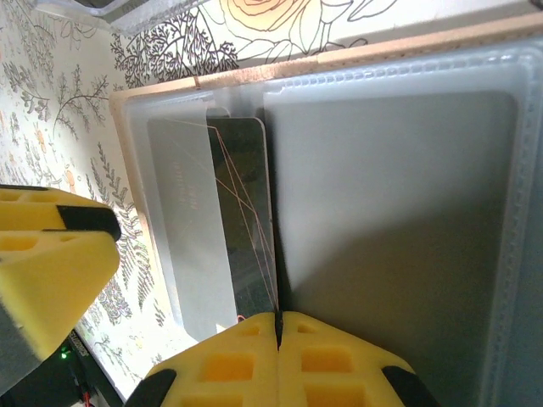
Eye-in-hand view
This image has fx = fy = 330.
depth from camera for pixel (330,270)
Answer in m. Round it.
I'd estimate 0.08 m.
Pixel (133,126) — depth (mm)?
I'd estimate 133 mm.
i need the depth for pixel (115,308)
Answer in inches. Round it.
9 in or so.
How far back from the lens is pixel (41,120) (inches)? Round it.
Depth: 10 in.
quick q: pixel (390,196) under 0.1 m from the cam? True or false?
true
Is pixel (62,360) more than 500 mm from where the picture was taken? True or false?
false
